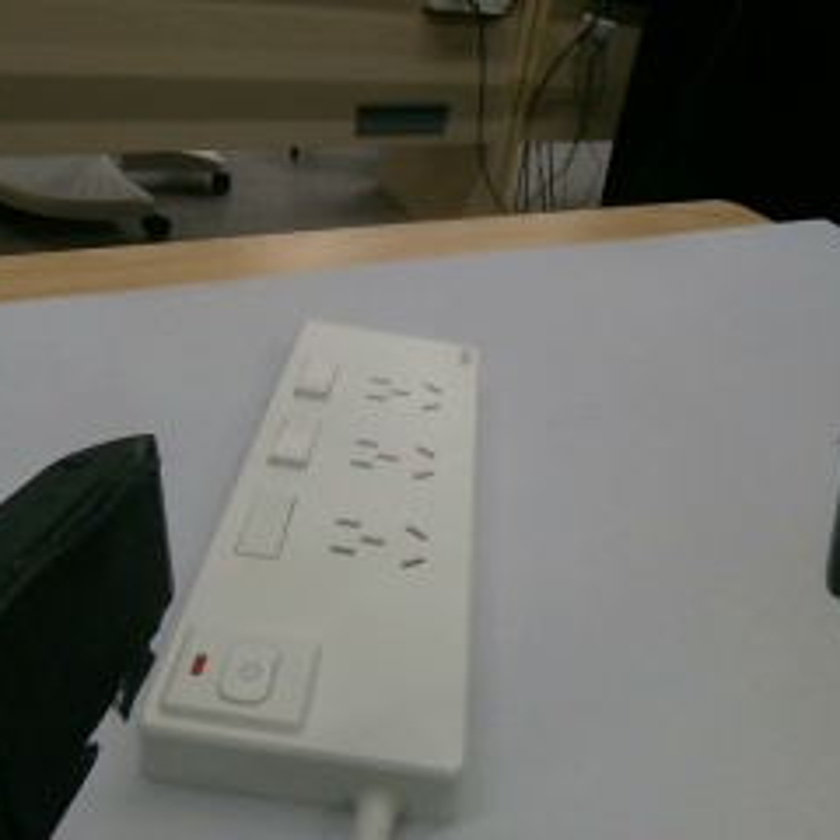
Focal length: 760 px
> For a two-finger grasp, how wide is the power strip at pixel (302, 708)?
That'd be about 8.3 cm.
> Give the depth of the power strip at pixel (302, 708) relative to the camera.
20.2 cm.
